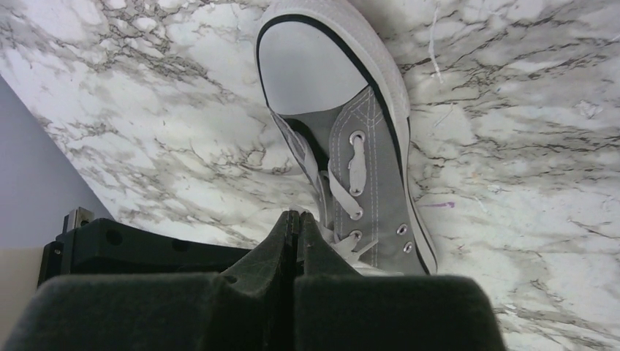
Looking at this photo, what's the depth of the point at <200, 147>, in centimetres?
~32.3 cm.
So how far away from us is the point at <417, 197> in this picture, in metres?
~0.244 m.
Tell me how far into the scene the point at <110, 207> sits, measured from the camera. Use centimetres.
~54.3 cm.
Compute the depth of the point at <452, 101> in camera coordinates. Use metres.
~0.187 m.
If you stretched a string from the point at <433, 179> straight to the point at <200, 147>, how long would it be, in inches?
~8.8 in.
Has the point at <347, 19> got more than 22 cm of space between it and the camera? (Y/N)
N.
